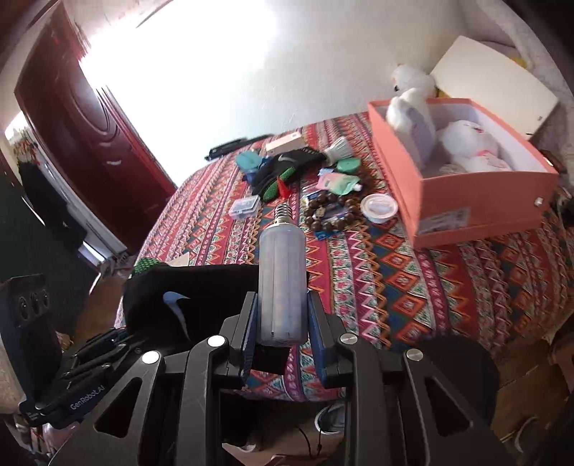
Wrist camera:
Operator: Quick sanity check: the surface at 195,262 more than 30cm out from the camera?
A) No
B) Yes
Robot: B) Yes
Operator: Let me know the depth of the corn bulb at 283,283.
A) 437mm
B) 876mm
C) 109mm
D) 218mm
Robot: C) 109mm
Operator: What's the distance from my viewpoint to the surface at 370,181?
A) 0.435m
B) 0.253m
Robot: A) 0.435m
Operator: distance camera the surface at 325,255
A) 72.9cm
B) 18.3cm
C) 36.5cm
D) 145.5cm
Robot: C) 36.5cm
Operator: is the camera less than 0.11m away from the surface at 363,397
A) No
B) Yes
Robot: B) Yes
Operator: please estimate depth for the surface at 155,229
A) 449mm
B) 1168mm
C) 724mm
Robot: C) 724mm
